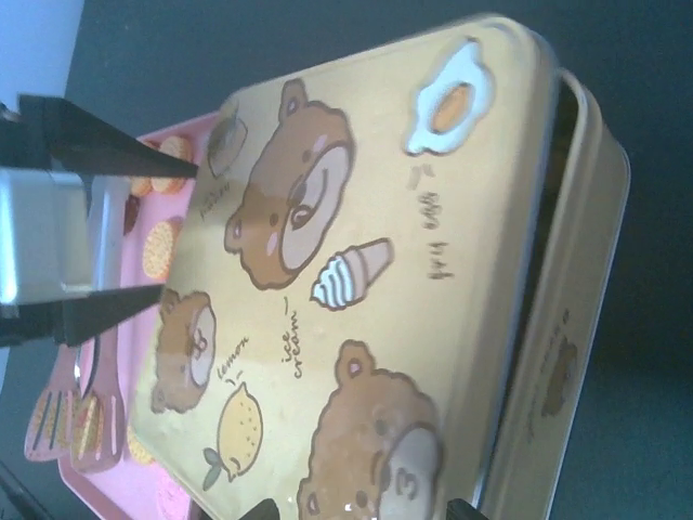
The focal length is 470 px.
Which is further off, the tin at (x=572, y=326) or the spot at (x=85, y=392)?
spot at (x=85, y=392)
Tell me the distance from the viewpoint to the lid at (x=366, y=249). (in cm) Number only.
13.4
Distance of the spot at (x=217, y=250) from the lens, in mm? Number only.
205
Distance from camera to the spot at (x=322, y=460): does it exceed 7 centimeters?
Yep
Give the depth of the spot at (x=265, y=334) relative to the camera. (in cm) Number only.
16.6
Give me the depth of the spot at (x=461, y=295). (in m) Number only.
0.110
